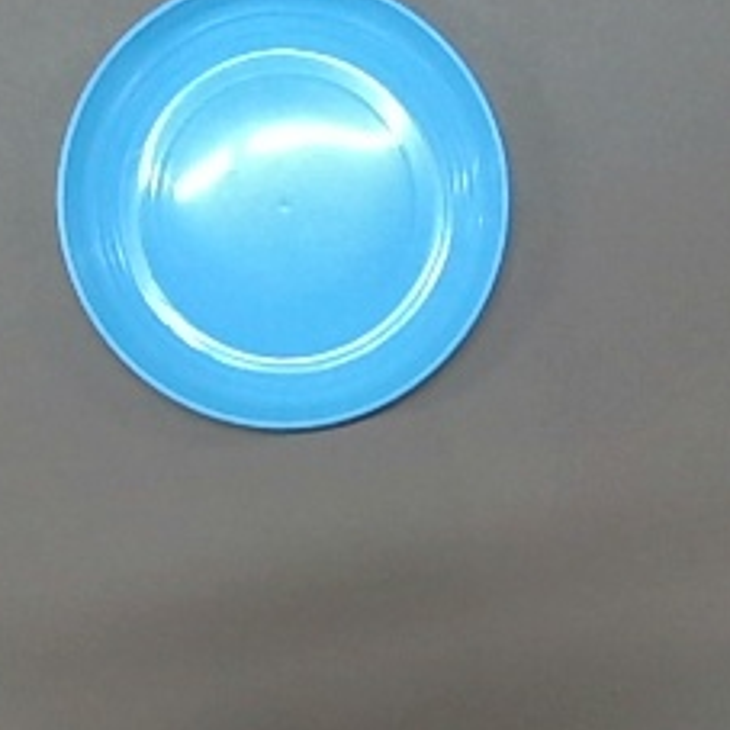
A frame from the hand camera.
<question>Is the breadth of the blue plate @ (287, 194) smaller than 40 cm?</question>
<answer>Yep.</answer>
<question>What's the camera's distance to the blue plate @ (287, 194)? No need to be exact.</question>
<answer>22 in.</answer>
